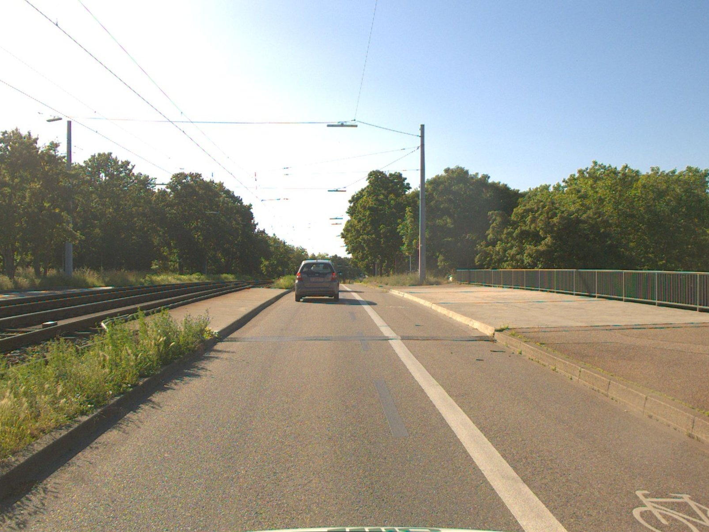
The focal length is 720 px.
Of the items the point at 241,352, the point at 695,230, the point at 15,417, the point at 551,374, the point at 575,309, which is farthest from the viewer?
the point at 695,230

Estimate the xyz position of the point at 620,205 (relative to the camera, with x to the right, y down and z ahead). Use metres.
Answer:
(22.73, -4.88, 61.45)

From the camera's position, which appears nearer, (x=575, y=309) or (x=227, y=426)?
(x=227, y=426)

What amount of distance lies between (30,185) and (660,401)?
40.3m

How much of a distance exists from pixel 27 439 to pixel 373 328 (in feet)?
35.5

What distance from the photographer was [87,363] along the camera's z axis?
871cm

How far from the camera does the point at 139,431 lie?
6.40 metres

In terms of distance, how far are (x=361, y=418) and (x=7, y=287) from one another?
36.4 meters

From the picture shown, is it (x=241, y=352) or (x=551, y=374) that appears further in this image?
(x=241, y=352)

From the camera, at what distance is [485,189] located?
6477 centimetres

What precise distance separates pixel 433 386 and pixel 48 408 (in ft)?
14.7

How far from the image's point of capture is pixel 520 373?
33.0 ft

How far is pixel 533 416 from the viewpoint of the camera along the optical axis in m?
7.26

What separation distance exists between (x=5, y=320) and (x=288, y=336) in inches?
254

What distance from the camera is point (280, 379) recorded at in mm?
9227

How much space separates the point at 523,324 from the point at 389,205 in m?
54.9

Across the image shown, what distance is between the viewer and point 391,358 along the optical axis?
1123 centimetres

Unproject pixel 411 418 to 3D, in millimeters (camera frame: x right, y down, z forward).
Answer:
(552, 1409, 6964)

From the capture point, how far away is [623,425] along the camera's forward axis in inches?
273

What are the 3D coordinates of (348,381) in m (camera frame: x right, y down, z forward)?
(-0.08, 1.40, 9.17)

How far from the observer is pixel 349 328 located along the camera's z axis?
623 inches

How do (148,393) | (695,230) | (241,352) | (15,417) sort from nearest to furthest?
(15,417), (148,393), (241,352), (695,230)

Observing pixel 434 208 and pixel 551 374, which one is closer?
pixel 551 374
